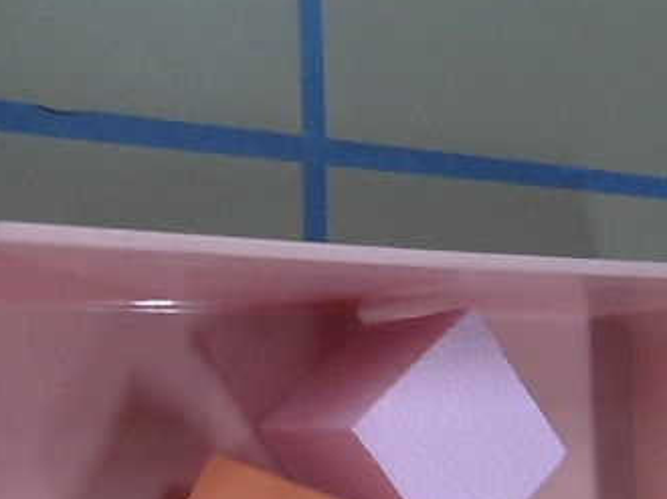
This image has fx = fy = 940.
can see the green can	False.
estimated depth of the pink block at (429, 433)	0.284 m.
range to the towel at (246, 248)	Not in this picture.
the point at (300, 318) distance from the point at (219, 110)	0.081 m.
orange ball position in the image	Orange ball not found.
